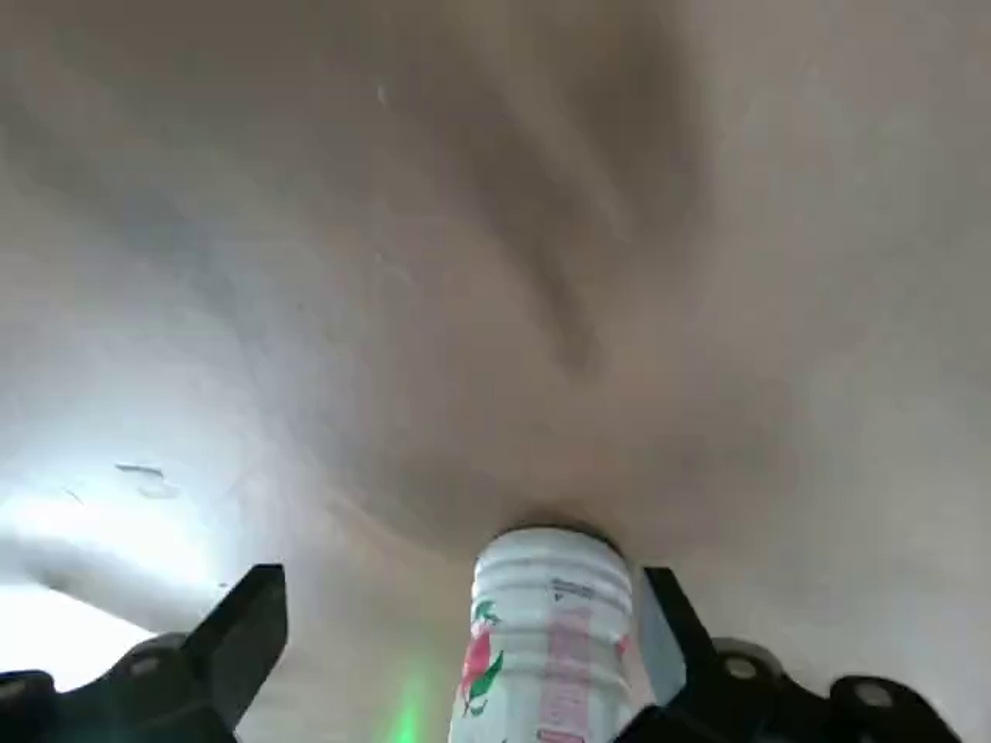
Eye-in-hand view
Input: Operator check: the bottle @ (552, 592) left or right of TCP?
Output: right
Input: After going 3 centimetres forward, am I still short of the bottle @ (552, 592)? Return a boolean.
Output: true
